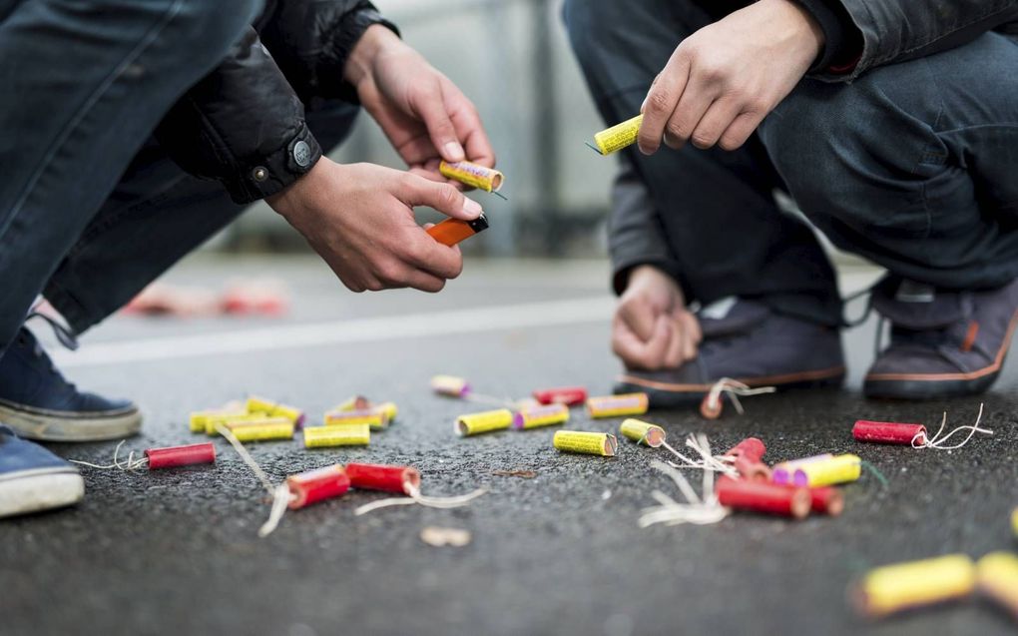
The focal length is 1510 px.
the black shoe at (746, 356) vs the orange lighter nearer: orange lighter
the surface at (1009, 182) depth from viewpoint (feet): 5.6
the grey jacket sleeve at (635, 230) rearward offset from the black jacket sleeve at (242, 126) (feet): 1.4
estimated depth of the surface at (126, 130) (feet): 4.7
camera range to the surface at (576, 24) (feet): 6.3
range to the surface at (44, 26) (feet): 4.5
